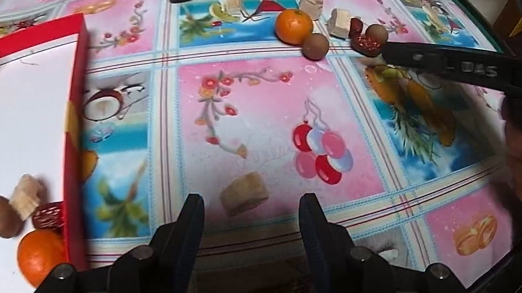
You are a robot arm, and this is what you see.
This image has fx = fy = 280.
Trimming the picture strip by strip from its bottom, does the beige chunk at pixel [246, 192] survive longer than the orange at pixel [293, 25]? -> No.
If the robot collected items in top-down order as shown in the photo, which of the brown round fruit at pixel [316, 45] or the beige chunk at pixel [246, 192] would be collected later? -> The beige chunk.
